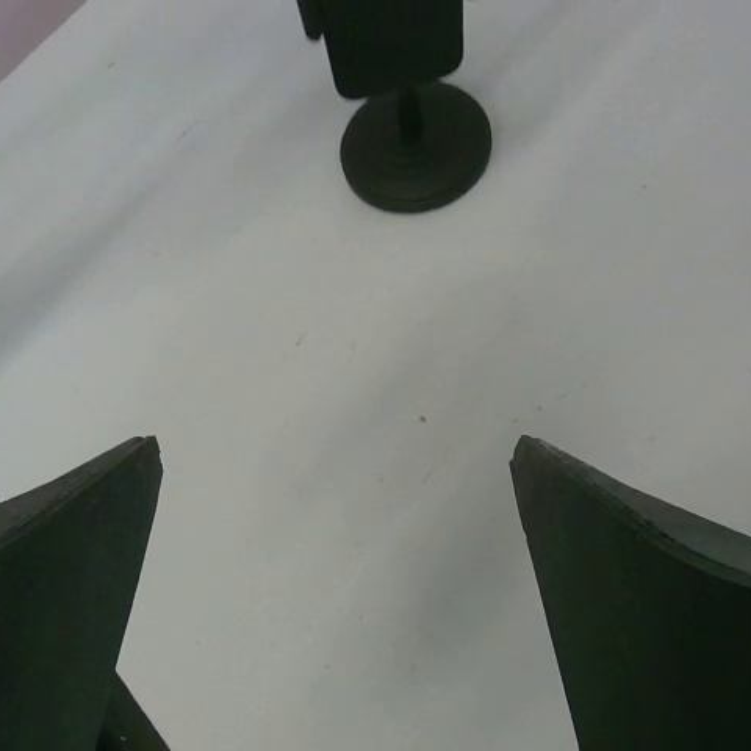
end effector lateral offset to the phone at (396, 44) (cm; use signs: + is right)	3.1
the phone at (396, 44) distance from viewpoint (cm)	31.9
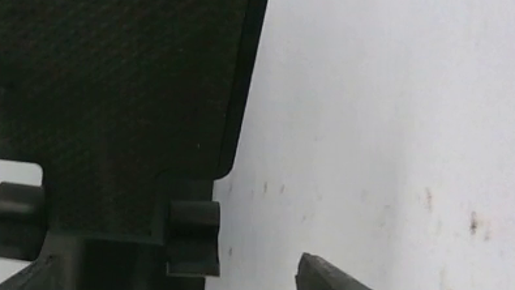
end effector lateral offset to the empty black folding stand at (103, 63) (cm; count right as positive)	-1.7
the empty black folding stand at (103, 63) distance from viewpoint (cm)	11.3
